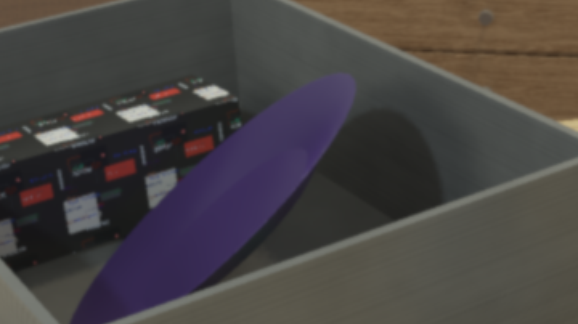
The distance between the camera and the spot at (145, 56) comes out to 957mm.
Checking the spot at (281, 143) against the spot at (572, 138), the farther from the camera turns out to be the spot at (281, 143).
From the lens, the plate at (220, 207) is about 784mm away.
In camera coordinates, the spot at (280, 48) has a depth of 932mm.
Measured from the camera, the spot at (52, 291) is 805mm away.
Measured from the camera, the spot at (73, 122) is 857mm away.
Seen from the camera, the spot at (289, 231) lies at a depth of 855mm.
